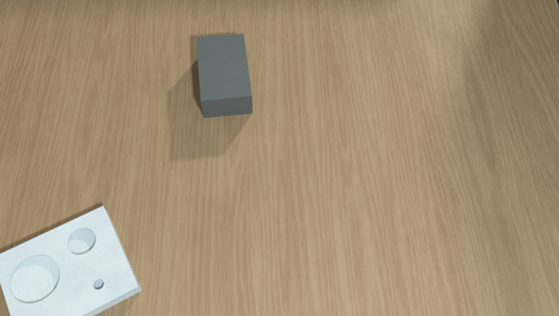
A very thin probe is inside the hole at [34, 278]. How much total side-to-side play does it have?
roughly 4.2 cm
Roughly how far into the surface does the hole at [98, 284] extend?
roughly 0.6 cm
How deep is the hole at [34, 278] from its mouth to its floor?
roughly 0.5 cm
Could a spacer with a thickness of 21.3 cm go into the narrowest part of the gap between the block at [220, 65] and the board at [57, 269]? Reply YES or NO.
NO
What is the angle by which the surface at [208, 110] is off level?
roughly 90 deg
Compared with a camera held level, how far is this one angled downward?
roughly 62 deg
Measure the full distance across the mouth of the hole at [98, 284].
roughly 0.9 cm
